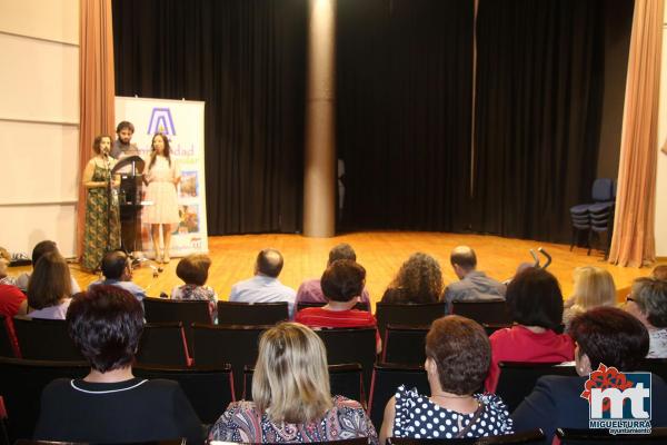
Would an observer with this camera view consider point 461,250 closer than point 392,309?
No

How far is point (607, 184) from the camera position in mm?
9141

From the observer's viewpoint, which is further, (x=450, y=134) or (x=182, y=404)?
(x=450, y=134)

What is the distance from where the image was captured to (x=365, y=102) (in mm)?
12086

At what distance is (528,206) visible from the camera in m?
11.0

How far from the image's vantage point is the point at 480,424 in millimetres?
1737

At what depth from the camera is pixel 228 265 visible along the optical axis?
25.7ft

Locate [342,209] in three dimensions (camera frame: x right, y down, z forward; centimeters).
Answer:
(18, -24, 1210)

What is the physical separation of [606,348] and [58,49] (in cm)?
710

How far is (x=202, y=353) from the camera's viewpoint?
2.94 m

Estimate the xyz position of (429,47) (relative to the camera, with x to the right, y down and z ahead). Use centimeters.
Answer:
(182, -331, 1203)

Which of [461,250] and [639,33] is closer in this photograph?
[461,250]

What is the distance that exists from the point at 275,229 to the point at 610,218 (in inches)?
226

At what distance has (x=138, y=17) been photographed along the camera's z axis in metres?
9.75

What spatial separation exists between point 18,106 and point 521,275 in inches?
245

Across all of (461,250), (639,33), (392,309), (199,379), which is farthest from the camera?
(639,33)

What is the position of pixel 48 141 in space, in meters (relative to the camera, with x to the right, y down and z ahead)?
(-3.26, -0.92, 7.27)

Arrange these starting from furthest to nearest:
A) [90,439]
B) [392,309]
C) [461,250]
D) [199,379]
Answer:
[461,250]
[392,309]
[199,379]
[90,439]

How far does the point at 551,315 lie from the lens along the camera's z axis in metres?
2.67

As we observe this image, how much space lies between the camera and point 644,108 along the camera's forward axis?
8.00 metres

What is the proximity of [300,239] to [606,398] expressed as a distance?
9.02 metres

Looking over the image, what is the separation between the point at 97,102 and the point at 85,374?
5909 millimetres

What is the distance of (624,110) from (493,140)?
328cm
